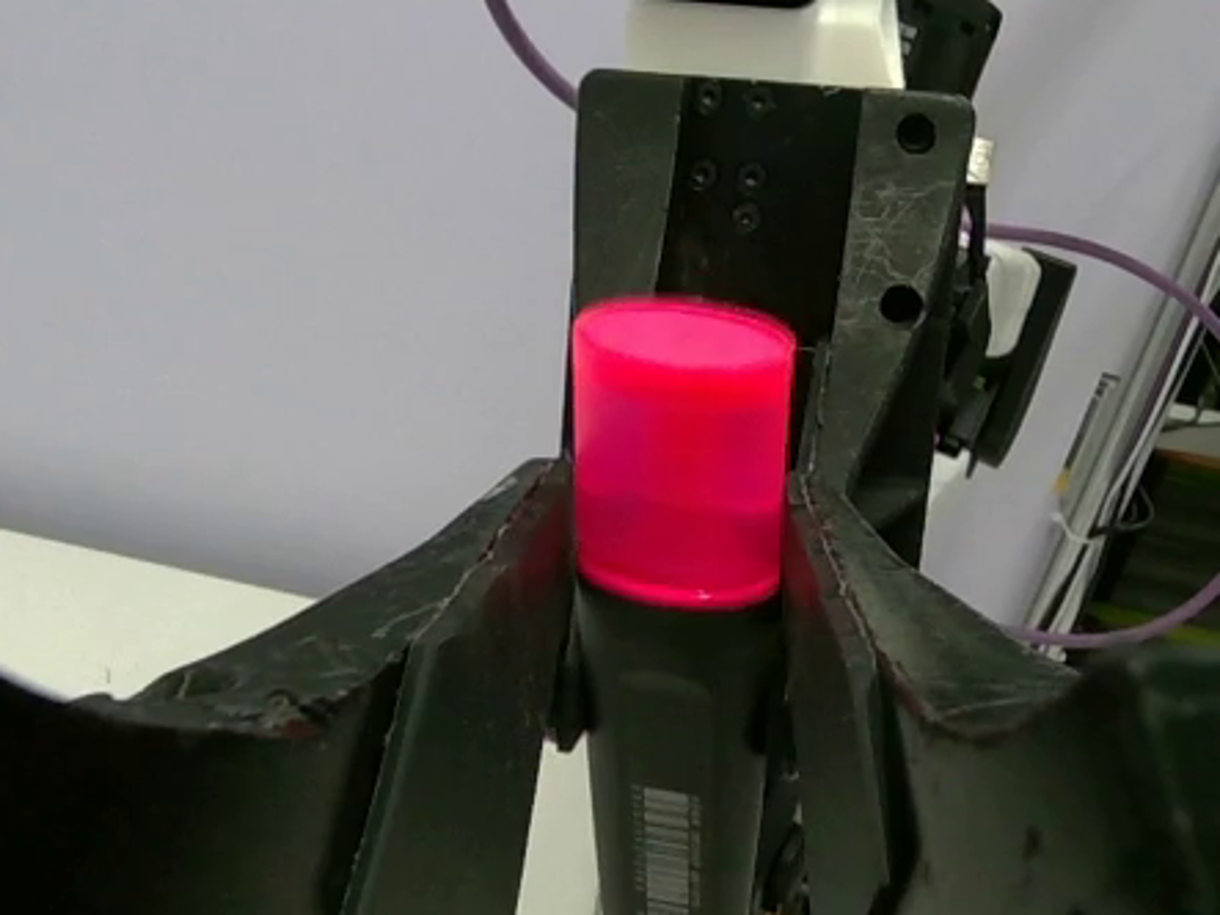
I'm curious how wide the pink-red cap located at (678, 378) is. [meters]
I'd say 0.026 meters.
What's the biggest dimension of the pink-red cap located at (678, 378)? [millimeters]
It's about 38 millimeters long.
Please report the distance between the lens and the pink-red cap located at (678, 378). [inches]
Looks like 4.8 inches.
